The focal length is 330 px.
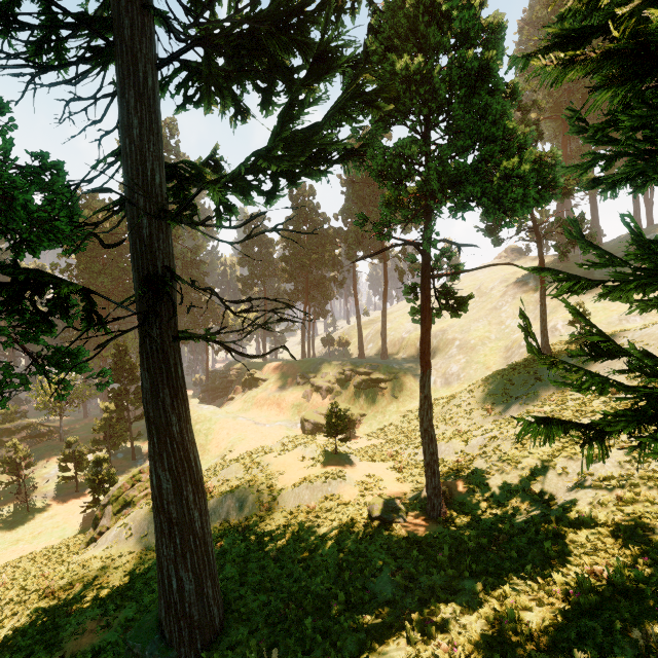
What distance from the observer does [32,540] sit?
28359 millimetres

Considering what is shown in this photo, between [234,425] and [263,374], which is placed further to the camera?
[263,374]

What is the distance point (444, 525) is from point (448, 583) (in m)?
3.72

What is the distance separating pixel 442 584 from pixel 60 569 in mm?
23239

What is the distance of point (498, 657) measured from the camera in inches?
256

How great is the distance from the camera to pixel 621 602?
6.70m

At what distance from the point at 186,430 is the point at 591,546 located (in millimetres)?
12787

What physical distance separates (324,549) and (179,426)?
814cm

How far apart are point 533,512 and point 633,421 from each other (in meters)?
12.5

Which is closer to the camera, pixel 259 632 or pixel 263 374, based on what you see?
pixel 259 632

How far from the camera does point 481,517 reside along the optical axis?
13.2 meters

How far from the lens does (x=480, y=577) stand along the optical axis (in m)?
9.35

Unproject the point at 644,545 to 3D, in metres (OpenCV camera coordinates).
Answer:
(8.34, 5.73, 8.70)

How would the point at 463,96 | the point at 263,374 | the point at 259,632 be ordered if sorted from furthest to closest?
1. the point at 263,374
2. the point at 463,96
3. the point at 259,632

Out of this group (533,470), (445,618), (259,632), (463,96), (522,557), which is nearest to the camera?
(445,618)

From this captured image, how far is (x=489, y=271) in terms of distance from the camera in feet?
231

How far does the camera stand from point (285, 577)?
43.0 ft

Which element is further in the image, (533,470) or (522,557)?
(533,470)

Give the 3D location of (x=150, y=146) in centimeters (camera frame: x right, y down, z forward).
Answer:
(-615, -629, 1134)

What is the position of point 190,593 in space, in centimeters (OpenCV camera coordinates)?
(-454, 869, 1080)

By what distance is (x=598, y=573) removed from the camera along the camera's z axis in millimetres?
7648

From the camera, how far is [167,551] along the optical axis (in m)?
10.8

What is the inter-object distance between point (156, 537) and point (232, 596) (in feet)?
14.4
